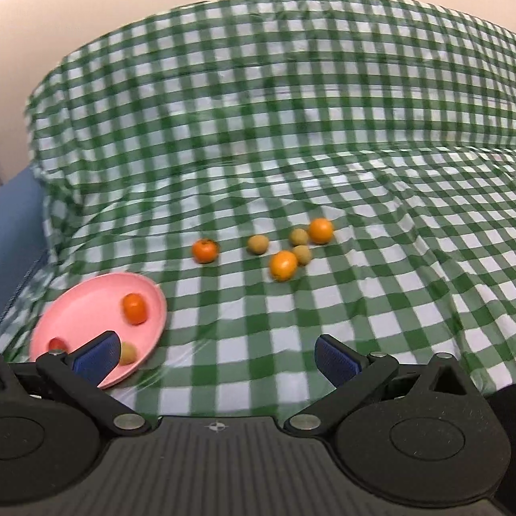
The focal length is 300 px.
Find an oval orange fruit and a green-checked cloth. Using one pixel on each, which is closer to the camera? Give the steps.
Oval orange fruit: pixel (133, 304), depth ≈ 35.9 cm
Green-checked cloth: pixel (226, 122), depth ≈ 61.6 cm
Depths: 35.9 < 61.6
Closer to the camera: oval orange fruit
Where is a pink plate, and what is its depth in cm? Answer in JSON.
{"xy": [89, 310], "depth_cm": 40.1}
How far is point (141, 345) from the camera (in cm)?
34.1
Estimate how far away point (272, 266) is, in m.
0.38
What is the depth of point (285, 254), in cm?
38.6
